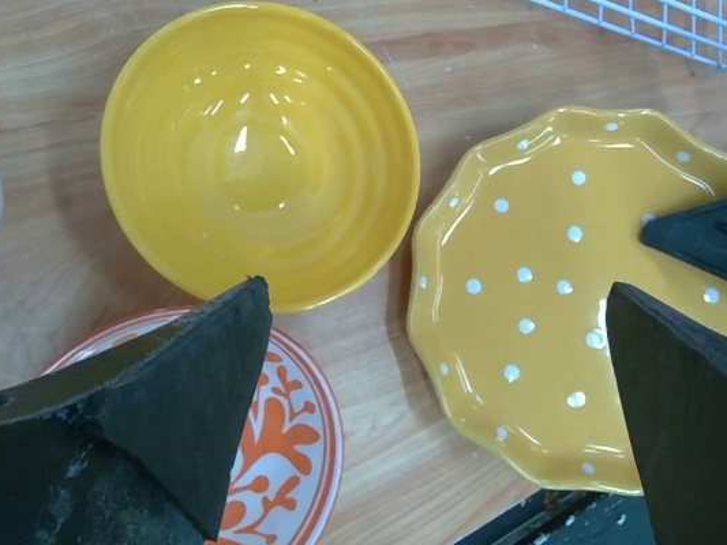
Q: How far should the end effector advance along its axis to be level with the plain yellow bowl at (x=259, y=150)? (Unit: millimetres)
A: 108 mm in the pointing direction.
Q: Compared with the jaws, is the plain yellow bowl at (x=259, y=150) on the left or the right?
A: That's left.
